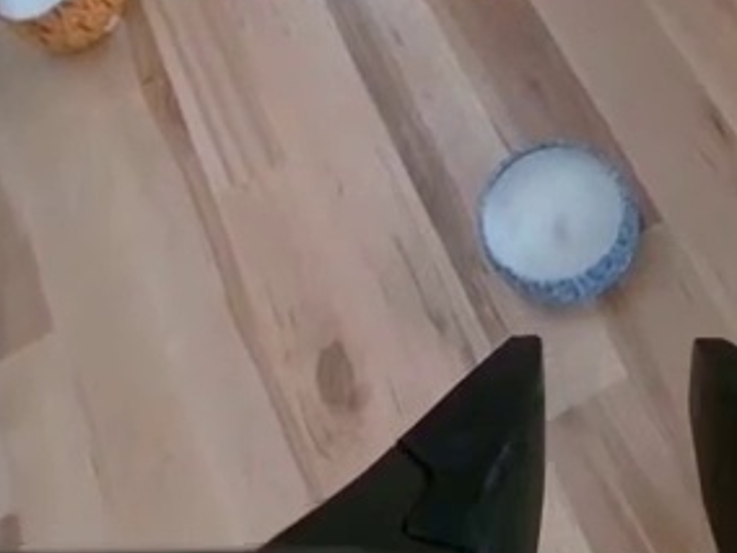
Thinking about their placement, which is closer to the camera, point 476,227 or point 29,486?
point 476,227

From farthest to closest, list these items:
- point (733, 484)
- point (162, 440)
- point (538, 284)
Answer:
point (162, 440) → point (538, 284) → point (733, 484)

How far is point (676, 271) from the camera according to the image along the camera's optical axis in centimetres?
32.5

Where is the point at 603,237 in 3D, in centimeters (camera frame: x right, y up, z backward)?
(8.9, 1.4, -30.9)

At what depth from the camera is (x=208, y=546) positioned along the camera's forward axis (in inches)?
14.80

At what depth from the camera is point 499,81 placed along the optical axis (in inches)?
14.89

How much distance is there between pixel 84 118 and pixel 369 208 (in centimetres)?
17.1

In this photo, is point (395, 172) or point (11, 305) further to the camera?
point (11, 305)

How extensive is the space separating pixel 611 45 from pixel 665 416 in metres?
0.166

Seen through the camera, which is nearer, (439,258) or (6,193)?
(439,258)

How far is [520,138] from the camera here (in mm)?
367

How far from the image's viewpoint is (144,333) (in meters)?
0.416

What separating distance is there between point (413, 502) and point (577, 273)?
0.255 meters

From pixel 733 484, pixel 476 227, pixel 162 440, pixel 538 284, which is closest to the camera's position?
pixel 733 484

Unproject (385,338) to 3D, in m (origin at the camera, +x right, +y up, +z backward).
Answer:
(0.009, -0.026, -0.368)

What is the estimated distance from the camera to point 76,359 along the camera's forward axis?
0.427 meters

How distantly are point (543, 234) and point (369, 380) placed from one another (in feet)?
0.326

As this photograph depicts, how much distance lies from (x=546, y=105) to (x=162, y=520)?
24.3 centimetres

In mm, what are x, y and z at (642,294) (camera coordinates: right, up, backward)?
(111, -8, -328)

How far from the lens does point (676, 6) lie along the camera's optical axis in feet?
1.158

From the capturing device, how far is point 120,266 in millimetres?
432

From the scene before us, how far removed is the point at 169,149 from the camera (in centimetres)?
43.9

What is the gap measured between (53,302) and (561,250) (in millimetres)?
254
